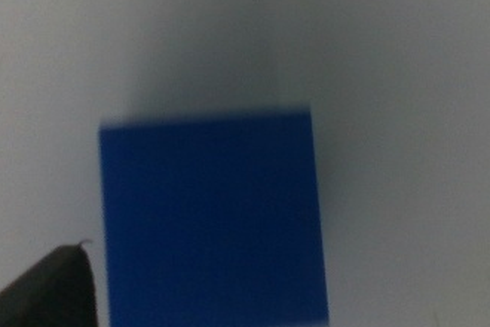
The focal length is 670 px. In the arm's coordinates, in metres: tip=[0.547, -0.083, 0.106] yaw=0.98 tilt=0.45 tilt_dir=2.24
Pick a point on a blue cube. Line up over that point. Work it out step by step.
Blue cube: at (214, 222)
Going straight down, the gripper lands at: (273, 249)
Error right in the picture ≈ -0.014 m
Error up in the picture ≈ 0.008 m
Picture right, in the arm's axes = (cos(yaw), sin(yaw)) = (cos(0.98), sin(0.98)) = (0.557, 0.830)
Picture up, in the arm's axes = (-sin(yaw), cos(yaw)) = (-0.830, 0.557)
Move = error right * picture right + error up * picture up = -0.014 * (0.557, 0.830) + 0.008 * (-0.830, 0.557) = (-0.014, -0.007) m
Goal = tip + move = (0.547, -0.083) + (-0.014, -0.007) = (0.533, -0.090) m
Distance to move = sqrt((-0.014)^2 + (-0.007)^2) = 0.016 m
Lined up to begin with (within 0.02 m)? 0.016 < 0.02, so yes
